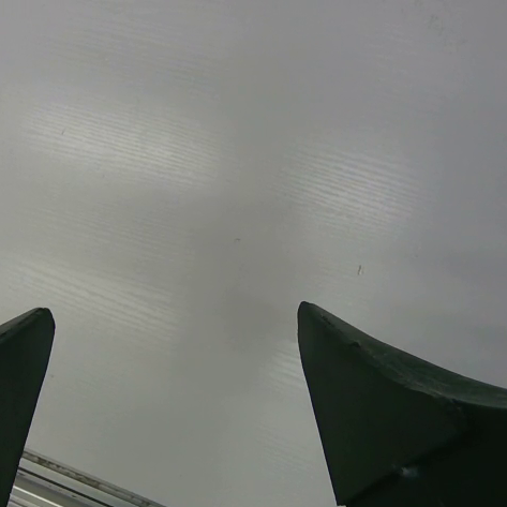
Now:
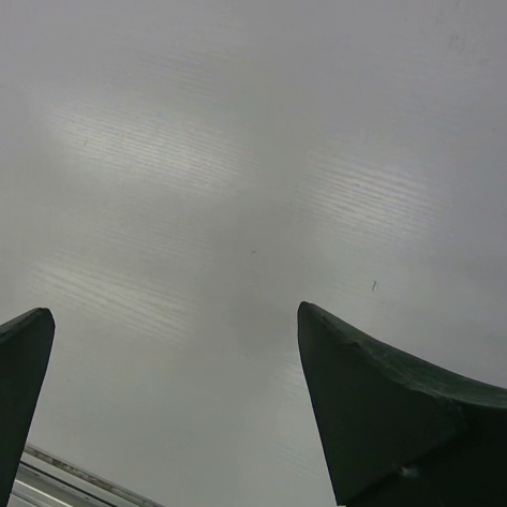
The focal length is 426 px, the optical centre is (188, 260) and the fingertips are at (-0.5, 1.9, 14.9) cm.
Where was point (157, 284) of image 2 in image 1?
[141, 275]
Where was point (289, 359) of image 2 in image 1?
[279, 350]
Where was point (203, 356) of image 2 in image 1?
[190, 348]
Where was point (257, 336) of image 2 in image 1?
[246, 326]
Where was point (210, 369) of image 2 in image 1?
[198, 361]
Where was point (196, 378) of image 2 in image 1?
[184, 371]
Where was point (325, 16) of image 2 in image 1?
out of view
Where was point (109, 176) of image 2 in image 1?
[88, 165]
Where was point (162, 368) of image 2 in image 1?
[148, 360]
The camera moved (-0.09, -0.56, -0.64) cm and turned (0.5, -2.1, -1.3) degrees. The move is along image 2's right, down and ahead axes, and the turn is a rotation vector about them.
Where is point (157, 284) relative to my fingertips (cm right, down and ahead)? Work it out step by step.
Match in image 1: (141, 275)
Lens distortion: small
Corrected for the turn = (141, 275) rotated by (-0.5, 2.1, 1.3) degrees = (156, 278)
Disparity in y = 278 - 284 = -6 px, too small to triangulate
Estimated depth ≈ 34.4 cm
Right of the camera = (x - centre x) · depth / focal length = (157 - 188) · 34.4 / 426 = -2.5 cm
Down from the camera = (y - centre y) · depth / focal length = (284 - 260) · 34.4 / 426 = 1.9 cm
Offset = (right, down, depth) - fingertips = (-2.5, 1.9, 34.4) - (-0.5, 1.9, 14.9) = (-2.0, 0.0, 19.5) cm
Between the fingers? no
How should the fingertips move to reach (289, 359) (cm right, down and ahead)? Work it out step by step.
Match in image 1: (279, 350)
Lens distortion: small
Corrected for the turn = (279, 350) rotated by (-0.5, 2.1, 1.3) degrees = (294, 357)
Disparity in x = 294 - 289 = 5 px, too small to triangulate
Estimated depth ≈ 32.3 cm
Right of the camera = (x - centre x) · depth / focal length = (289 - 188) · 32.3 / 426 = 7.7 cm
Down from the camera = (y - centre y) · depth / focal length = (359 - 260) · 32.3 / 426 = 7.5 cm
Offset = (right, down, depth) - fingertips = (7.7, 7.5, 32.3) - (-0.5, 1.9, 14.9) = (8.2, 5.6, 17.4) cm
Between the fingers? no
